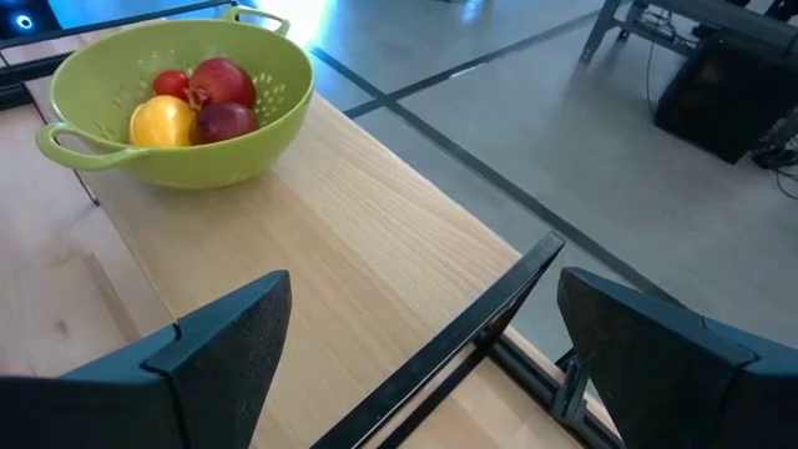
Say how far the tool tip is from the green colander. 28 centimetres
